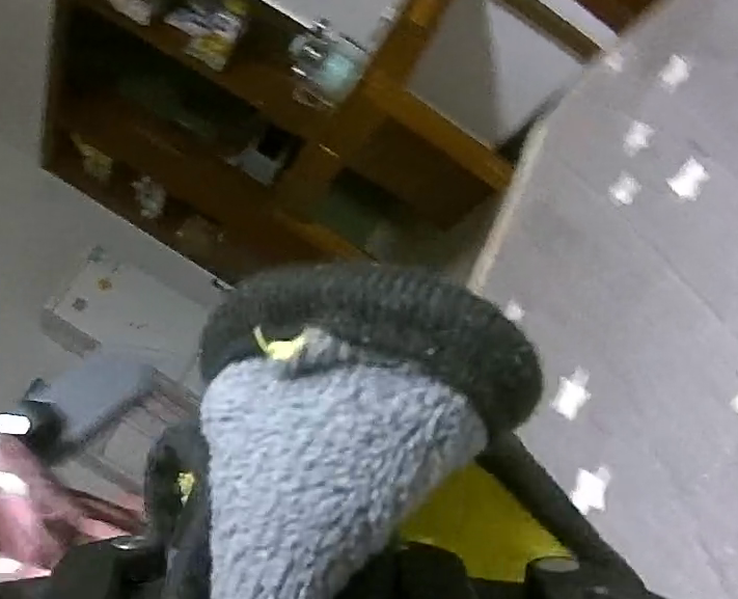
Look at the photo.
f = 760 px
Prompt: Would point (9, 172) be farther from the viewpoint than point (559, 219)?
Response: Yep

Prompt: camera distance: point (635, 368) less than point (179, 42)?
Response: Yep

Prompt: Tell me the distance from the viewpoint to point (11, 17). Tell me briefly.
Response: 3.5 m from the camera.

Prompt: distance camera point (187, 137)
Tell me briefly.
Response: The camera is 4.6 m from point (187, 137).

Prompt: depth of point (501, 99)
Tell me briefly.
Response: About 2.8 m.

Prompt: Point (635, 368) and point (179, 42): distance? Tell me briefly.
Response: It's about 3.4 m.

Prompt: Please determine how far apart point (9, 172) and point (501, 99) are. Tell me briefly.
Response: approx 3.3 m

